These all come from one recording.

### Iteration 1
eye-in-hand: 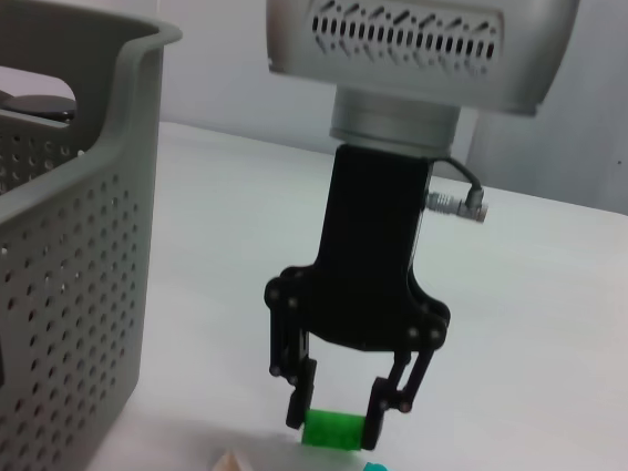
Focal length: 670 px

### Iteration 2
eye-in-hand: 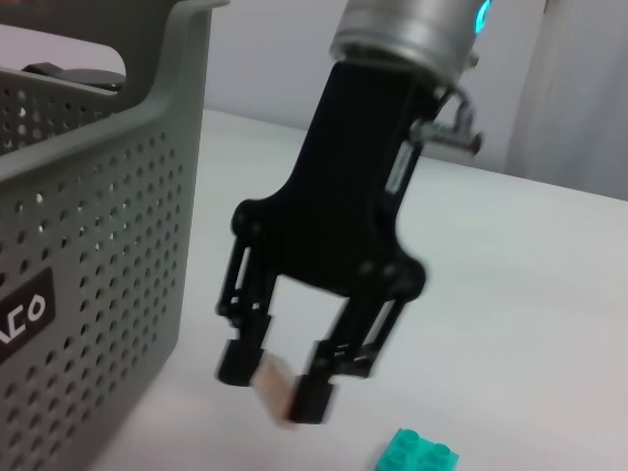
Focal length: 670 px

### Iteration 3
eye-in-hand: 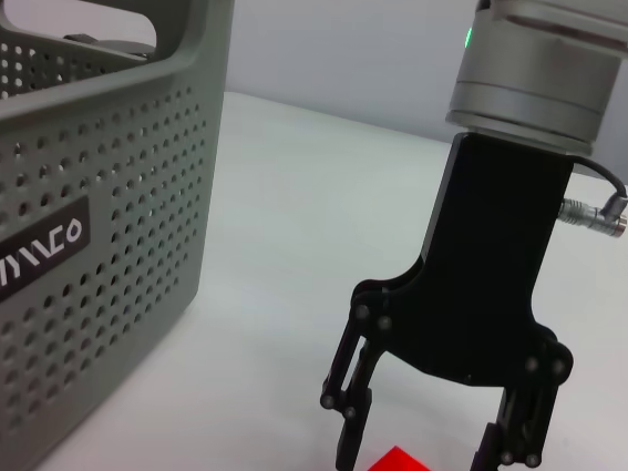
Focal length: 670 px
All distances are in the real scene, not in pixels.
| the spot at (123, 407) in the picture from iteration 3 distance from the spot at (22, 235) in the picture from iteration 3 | 12.5 cm. |
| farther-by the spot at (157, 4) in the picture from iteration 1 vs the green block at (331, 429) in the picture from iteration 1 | 45.6 cm. |
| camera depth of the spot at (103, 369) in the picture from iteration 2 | 28.0 cm. |
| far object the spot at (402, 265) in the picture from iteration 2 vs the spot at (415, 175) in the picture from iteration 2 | The spot at (415, 175) in the picture from iteration 2. |
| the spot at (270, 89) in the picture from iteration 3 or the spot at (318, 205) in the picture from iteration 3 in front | The spot at (318, 205) in the picture from iteration 3. |
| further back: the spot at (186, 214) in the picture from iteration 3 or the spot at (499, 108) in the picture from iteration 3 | The spot at (186, 214) in the picture from iteration 3. |
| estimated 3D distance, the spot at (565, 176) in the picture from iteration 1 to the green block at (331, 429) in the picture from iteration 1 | 58.9 cm. |
